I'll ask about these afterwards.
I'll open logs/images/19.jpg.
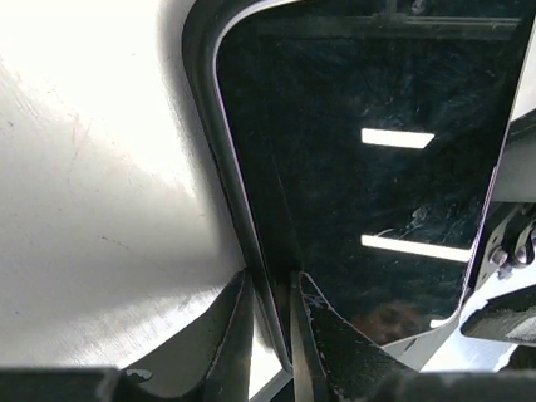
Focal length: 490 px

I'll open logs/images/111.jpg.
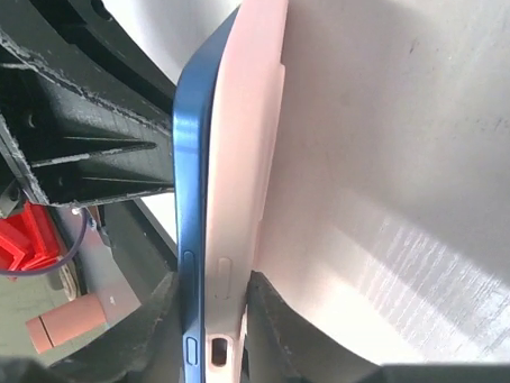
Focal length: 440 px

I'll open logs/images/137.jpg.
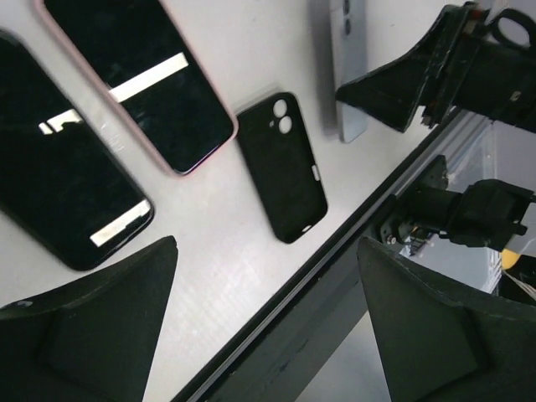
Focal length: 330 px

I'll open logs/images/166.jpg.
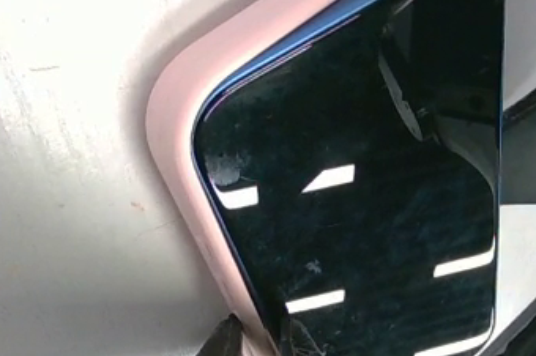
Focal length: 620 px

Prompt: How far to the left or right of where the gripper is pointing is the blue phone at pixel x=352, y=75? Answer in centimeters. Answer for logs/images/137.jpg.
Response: right by 8.6

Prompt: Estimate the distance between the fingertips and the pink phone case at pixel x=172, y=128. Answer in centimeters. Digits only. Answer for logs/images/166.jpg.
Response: 6.5

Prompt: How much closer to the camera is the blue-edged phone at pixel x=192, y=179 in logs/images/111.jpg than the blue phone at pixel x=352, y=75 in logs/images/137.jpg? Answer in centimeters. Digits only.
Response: 22.6

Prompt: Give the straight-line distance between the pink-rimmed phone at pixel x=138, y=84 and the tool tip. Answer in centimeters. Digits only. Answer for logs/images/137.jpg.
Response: 16.1

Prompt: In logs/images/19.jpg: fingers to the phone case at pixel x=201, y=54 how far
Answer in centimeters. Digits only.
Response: 7.5

